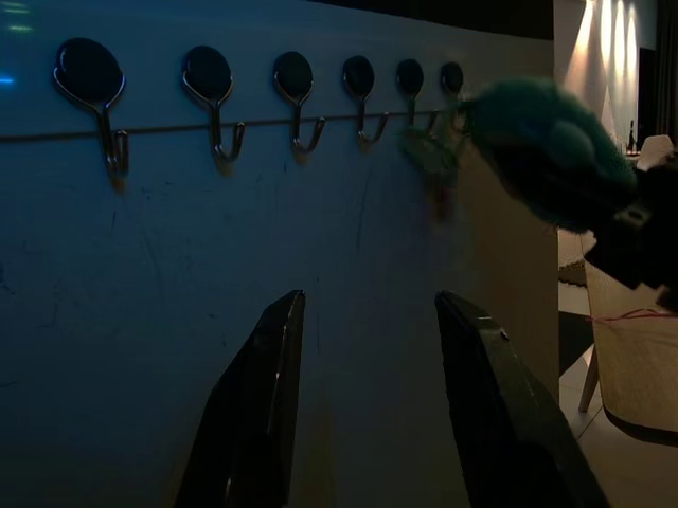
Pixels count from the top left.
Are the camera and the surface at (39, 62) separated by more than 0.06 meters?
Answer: Yes.
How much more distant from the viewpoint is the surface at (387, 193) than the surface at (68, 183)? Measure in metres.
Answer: 0.128
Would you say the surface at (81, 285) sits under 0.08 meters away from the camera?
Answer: No.
